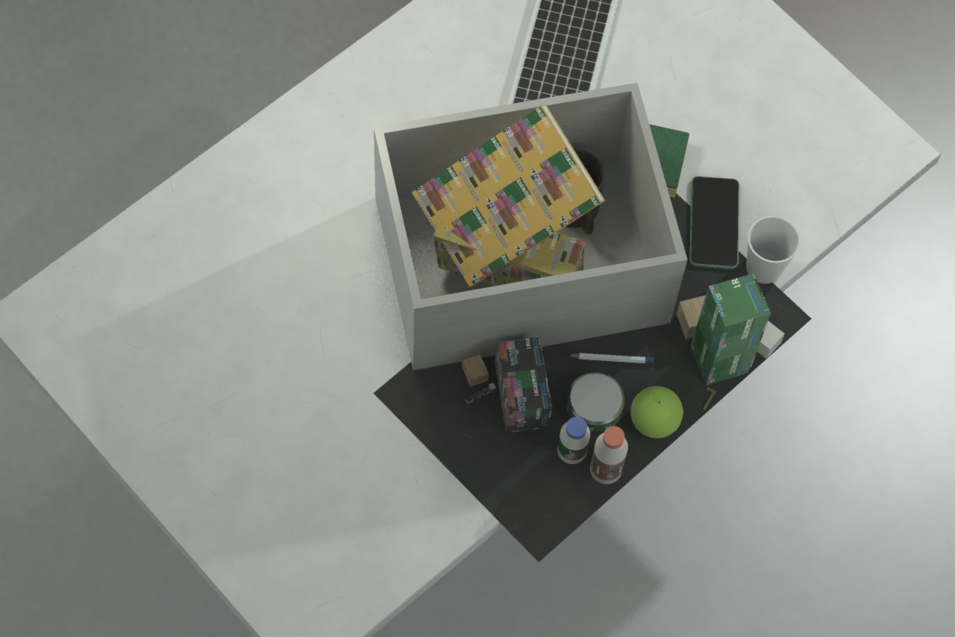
Give me the depth of the box @ (523, 384). (Unit: feet)

10.5

In the actual world, the spot at pixel (763, 520) is how far from the pencil @ (613, 358) in feet?

2.6

What distance separates the bottle @ (574, 441) from the block @ (475, 370) in feet?

0.7

Say how far the spot at pixel (473, 273) is from the box @ (523, 384). (Unit: feet)

0.6

How far away from the viewer does the block @ (475, 370) sit in feet?

10.7

Depth of the spot at pixel (217, 564) from the viewer in feet?

10.3

The bottle @ (574, 441) closer than the spot at pixel (763, 520)? True or false?

true

What depth does the camera see the pencil @ (613, 358) at in feet?

10.8

